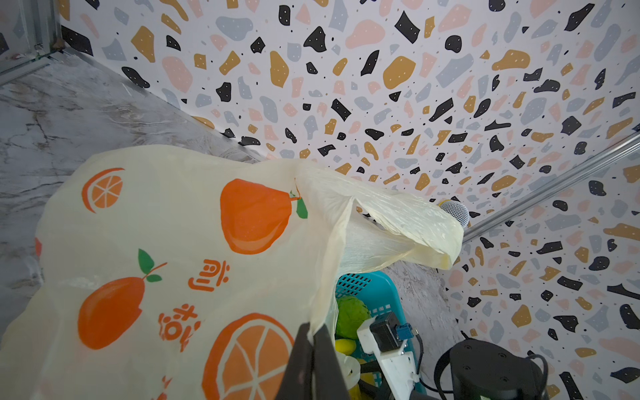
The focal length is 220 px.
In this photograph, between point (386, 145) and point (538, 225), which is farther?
point (538, 225)

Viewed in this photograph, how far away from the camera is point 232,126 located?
54.2 centimetres

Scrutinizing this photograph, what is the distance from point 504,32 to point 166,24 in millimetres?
632

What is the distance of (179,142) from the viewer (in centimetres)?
43.9

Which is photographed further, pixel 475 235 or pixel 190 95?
pixel 475 235

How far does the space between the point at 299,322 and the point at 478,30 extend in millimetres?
581

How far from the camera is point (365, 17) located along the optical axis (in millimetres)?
408

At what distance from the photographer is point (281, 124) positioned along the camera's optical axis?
0.545 m

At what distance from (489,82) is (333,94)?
1.121 ft

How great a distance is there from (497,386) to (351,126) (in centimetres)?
49.9

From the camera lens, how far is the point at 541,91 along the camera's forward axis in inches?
20.01

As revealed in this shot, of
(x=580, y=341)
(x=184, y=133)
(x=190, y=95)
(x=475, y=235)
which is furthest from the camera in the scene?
(x=475, y=235)

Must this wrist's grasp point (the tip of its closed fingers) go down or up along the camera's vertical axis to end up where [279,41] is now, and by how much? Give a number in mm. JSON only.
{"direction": "up", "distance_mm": 354}

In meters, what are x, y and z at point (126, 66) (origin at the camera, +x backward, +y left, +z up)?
(-0.448, 0.380, 0.271)

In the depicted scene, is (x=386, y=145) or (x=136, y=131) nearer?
(x=136, y=131)

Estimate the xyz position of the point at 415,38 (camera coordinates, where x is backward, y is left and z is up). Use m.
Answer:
(-0.433, -0.192, 0.311)

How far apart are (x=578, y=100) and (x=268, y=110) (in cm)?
72.2

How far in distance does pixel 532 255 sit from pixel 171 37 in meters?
1.067

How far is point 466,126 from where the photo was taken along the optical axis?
56.3 cm

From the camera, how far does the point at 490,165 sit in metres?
0.650

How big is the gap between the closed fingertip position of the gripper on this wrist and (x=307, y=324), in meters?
0.009

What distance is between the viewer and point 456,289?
0.822 metres

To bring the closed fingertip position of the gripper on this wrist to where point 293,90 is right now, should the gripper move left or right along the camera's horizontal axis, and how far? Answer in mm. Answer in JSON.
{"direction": "left", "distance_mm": 50}

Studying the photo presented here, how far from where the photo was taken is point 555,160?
25.18 inches

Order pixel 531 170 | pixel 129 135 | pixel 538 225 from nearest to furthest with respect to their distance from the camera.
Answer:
pixel 129 135 → pixel 531 170 → pixel 538 225

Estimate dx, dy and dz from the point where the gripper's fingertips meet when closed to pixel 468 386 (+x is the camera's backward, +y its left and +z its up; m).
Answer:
(-0.102, -0.135, -0.093)

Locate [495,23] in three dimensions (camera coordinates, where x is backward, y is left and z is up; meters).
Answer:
(-0.420, -0.336, 0.327)
